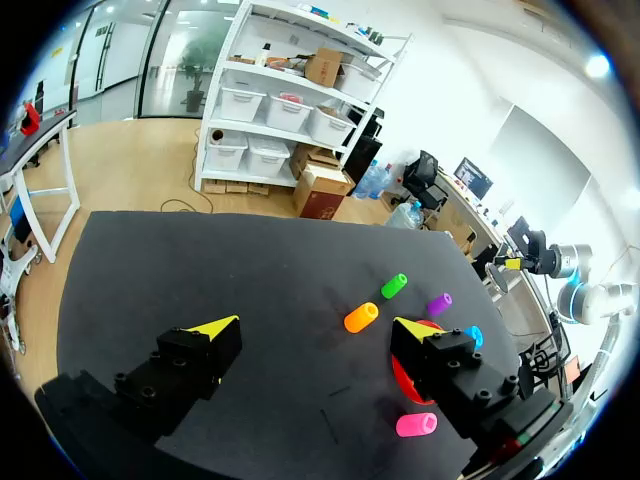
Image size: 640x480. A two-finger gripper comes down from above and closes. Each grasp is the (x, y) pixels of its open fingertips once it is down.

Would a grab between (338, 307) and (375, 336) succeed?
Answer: Yes

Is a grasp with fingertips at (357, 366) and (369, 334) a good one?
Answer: No

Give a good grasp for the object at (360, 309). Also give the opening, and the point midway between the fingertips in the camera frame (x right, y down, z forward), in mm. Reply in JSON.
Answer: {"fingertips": [[349, 307], [368, 331]], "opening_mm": 50, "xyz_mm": [51, 117, 310]}

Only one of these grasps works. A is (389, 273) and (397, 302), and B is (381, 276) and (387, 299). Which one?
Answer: A

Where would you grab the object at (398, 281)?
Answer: [[385, 278], [399, 296]]

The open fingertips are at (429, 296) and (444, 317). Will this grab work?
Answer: Yes

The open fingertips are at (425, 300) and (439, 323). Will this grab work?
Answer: No

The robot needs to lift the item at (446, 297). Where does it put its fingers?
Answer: [[432, 296], [443, 315]]

